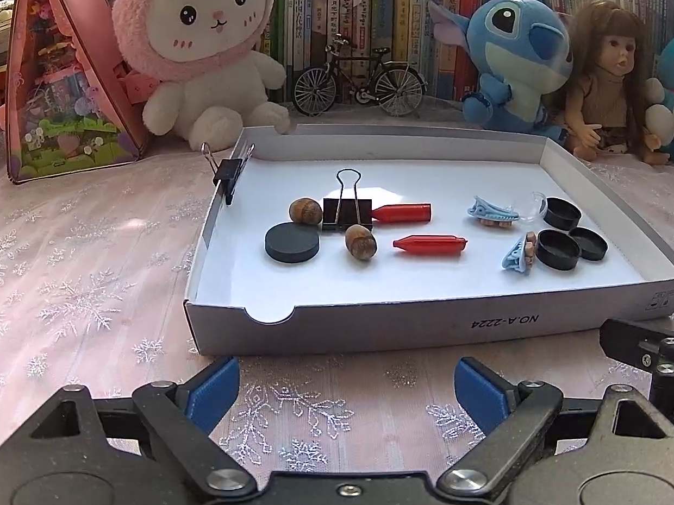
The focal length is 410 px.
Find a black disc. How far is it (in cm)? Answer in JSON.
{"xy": [289, 241], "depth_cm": 24.3}
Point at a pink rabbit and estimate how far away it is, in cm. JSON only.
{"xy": [193, 4], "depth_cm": 28.2}
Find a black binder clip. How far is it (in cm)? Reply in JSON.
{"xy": [226, 172], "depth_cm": 26.0}
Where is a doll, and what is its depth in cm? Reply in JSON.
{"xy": [600, 101], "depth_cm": 44.0}
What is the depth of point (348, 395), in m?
0.171
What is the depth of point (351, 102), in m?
0.514
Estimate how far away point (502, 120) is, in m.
0.439
